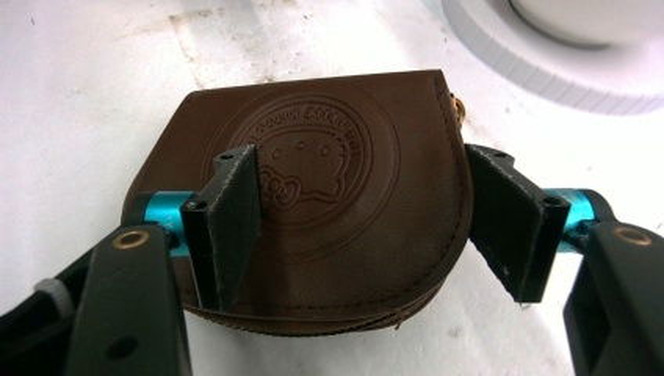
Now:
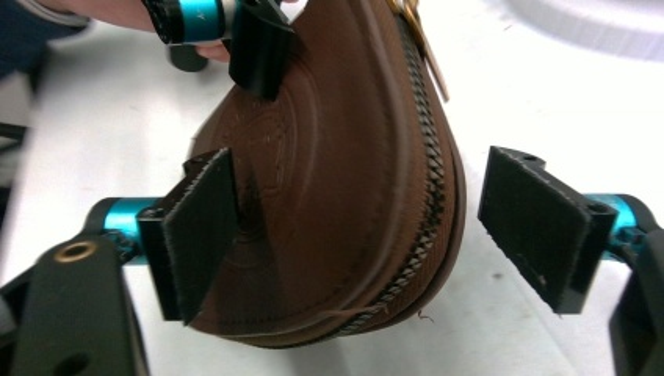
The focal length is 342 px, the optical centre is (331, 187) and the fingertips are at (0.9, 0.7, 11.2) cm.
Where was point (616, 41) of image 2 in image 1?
[523, 73]
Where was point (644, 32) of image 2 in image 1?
[542, 71]
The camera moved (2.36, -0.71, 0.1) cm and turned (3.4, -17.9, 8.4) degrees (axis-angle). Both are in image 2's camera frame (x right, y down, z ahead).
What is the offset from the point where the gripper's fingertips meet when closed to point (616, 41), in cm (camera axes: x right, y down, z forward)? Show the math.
Match in image 1: (523, 73)
Lens distortion: small
With the camera's turn undone = (523, 73) rotated by (-3.4, 17.9, -8.4) degrees = (667, 26)
Parallax in x = 667 - 616 = 51 px
Pixels from centre = 667 - 331 = 336 px
Depth = (focal length · move right - pixels from centre · move ahead) / parallax = (342 · 2.36 - 336 · 0.1) / 51 = (807.12 - 33.6) / 51 = 773.52 / 51 = 15.2 cm
Right of the camera ≈ 12.8 cm
Down from the camera ≈ -6.6 cm
Offset = (right, down, depth) - fingertips = (12.8, -6.6, 15.2) - (0.9, 0.7, 11.2) = (11.9, -7.3, 4.0) cm
Between the fingers? no
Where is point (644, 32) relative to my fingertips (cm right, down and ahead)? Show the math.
Match in image 1: (542, 71)
Lens distortion: small
With the camera's turn undone = (542, 71) rotated by (-3.4, 17.9, -8.4) degrees = (696, 17)
Parallax in x = 696 - 644 = 52 px
Pixels from centre = 696 - 331 = 365 px
Depth = (focal length · move right - pixels from centre · move ahead) / parallax = (342 · 2.36 - 365 · 0.1) / 52 = (807.12 - 36.5) / 52 = 770.62 / 52 = 14.8 cm
Right of the camera = (x - centre x) · depth / focal length = (644 - 331) · 14.8 / 342 = 13.5 cm
Down from the camera = (y - centre y) · depth / focal length = (32 - 187) · 14.8 / 342 = -6.7 cm
Offset = (right, down, depth) - fingertips = (13.5, -6.7, 14.8) - (0.9, 0.7, 11.2) = (12.6, -7.4, 3.6) cm
Between the fingers? no
